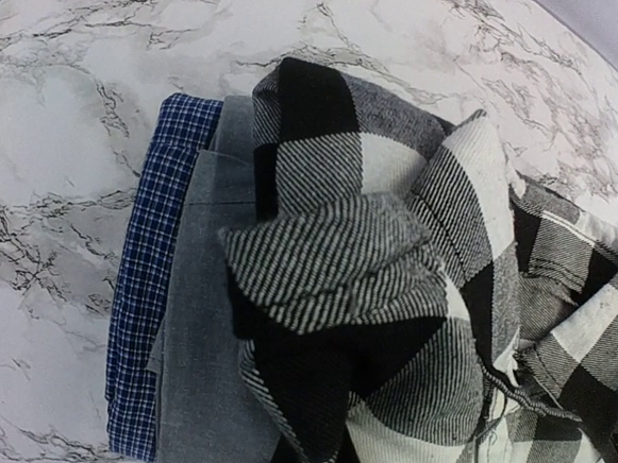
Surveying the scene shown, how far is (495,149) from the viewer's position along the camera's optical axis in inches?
3.58

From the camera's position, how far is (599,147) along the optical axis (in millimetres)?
321

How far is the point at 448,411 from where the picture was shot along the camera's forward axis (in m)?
0.072

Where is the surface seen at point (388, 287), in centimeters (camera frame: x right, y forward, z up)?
(1.5, 6.8, -1.1)

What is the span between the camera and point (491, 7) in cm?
28.3

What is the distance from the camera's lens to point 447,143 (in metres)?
0.088

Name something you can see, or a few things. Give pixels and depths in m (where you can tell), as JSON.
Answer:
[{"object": "blue checked cloth", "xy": [147, 298], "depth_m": 0.166}, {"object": "grey shirt", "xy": [205, 330]}]

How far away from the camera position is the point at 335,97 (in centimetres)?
8.8

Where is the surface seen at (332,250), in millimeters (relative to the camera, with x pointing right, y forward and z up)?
(4, 67, -3)

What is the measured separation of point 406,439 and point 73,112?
0.235 metres

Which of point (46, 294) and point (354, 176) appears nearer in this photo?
point (354, 176)

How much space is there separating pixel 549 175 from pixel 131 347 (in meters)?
0.360

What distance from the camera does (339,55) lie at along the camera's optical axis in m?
0.231

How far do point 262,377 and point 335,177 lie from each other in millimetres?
45

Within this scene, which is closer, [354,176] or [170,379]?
[354,176]

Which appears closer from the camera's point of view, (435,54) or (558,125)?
(435,54)

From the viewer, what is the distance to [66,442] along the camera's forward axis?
0.167m

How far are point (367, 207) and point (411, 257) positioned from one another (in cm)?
1.4
